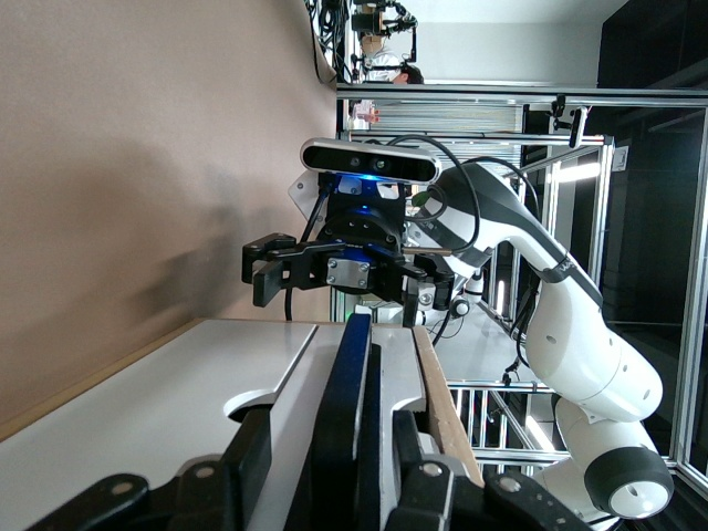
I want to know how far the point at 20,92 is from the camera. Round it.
approx. 20 centimeters
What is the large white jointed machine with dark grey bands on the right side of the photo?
A robotic arm
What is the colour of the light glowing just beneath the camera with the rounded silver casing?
Blue
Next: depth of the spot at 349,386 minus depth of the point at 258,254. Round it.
approx. -18 centimeters
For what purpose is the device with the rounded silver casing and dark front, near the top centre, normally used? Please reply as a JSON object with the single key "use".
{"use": "capturing images"}
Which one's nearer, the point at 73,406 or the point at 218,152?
the point at 73,406
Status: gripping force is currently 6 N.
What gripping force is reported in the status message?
The reported gripping force is 6 N.
